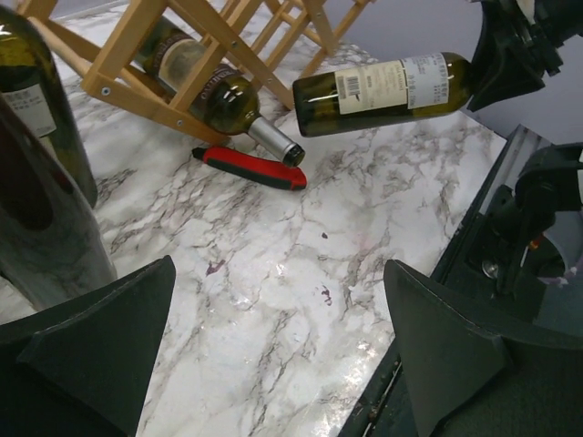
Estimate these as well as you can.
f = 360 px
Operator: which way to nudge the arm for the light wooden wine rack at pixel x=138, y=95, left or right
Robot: left
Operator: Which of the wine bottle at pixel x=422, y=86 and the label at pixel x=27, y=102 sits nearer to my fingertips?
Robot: label
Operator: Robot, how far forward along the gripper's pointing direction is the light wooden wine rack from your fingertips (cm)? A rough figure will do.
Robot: 22
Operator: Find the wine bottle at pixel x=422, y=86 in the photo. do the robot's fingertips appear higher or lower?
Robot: lower
